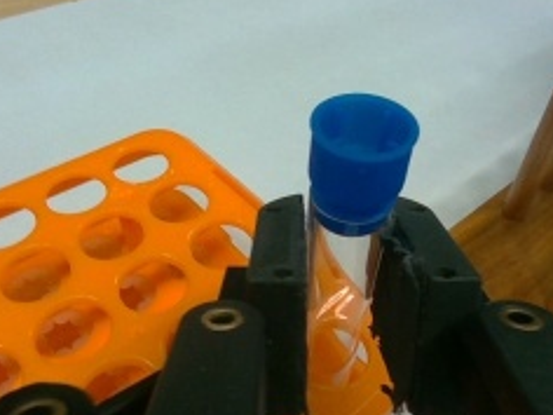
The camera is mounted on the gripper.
Range to the tube seen at (x=357, y=233)?
7.7 cm
Tell me the distance from the camera to the point at (x=256, y=22).
35.6 cm
For the point at (x=347, y=172) and the point at (x=160, y=233), which is farther from the camera?
the point at (x=160, y=233)
What's the camera depth reading for the point at (x=549, y=83)?
31.5 cm
